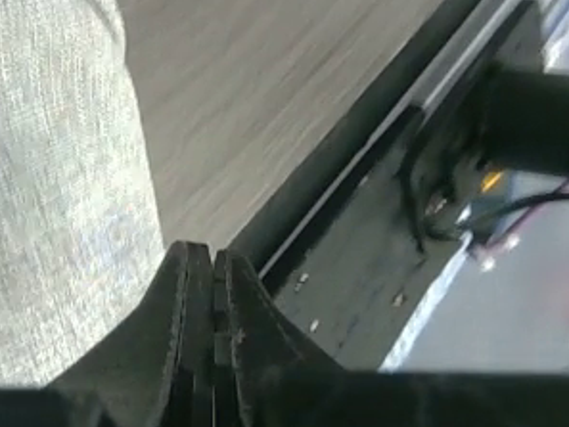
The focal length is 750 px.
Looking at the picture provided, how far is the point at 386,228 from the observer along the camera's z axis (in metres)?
0.403

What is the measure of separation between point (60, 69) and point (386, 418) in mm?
161

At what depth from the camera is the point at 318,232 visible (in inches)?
14.11

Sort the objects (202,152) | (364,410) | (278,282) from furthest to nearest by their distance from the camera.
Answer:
1. (278,282)
2. (202,152)
3. (364,410)

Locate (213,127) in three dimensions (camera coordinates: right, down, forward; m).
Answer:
(-0.027, -0.032, 0.277)

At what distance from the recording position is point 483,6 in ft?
1.554

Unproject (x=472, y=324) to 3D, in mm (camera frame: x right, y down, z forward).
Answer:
(131, 77, 545)

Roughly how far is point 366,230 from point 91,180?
21.8cm

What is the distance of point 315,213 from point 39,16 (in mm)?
217

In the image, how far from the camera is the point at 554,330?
735 millimetres

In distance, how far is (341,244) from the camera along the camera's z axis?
37.2cm

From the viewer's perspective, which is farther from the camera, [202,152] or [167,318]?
[202,152]

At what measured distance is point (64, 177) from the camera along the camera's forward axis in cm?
18.3

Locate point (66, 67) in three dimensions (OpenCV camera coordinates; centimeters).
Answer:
(-5.3, -3.6, 17.9)

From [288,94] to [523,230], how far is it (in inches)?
13.63

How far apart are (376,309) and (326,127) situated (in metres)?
0.116

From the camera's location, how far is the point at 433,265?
0.460m

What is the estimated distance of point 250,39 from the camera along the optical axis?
285mm

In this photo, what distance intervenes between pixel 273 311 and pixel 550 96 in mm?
364

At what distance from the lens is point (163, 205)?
0.264m

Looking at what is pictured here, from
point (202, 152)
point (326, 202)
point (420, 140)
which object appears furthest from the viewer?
point (420, 140)

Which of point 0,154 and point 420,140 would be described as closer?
point 0,154

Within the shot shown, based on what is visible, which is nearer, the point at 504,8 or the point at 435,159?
the point at 435,159
